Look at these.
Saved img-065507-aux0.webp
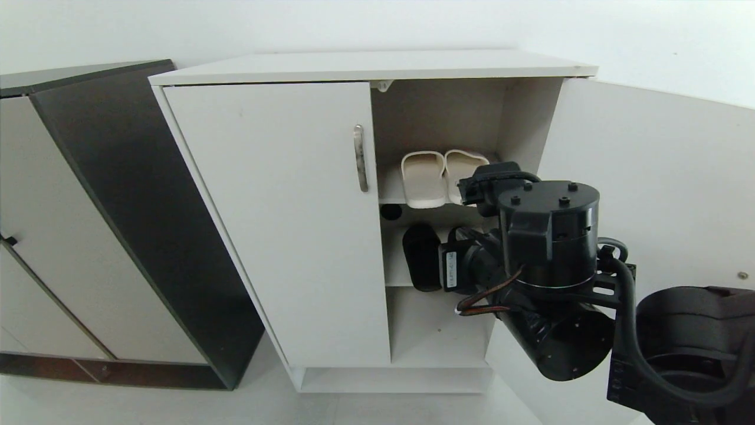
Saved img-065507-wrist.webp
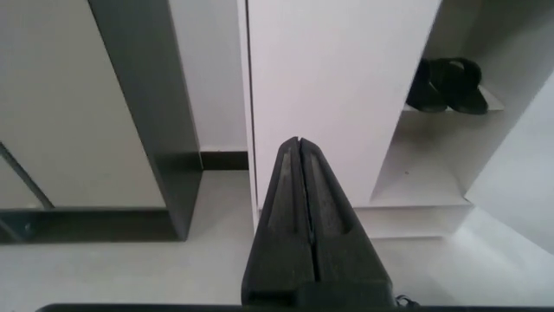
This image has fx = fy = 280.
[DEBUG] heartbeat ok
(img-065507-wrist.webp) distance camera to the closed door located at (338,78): 16.2 inches.
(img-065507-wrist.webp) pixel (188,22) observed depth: 24.3 inches.
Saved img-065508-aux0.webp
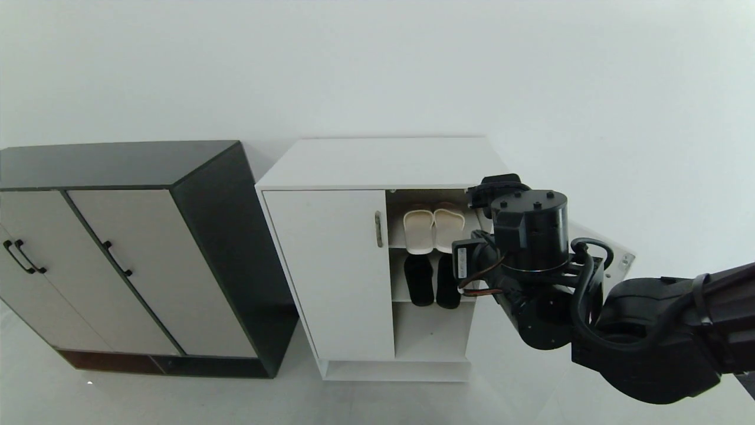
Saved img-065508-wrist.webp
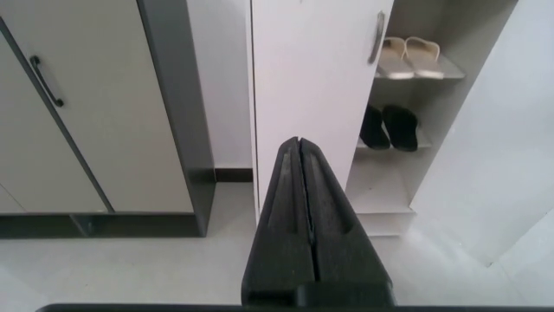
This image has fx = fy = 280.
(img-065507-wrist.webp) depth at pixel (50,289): 24.4 inches.
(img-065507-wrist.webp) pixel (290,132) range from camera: 18.6 inches.
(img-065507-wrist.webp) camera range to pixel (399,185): 26.1 inches.
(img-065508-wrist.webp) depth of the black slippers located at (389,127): 32.2 inches.
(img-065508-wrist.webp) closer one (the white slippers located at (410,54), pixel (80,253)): The white slippers located at (410,54).
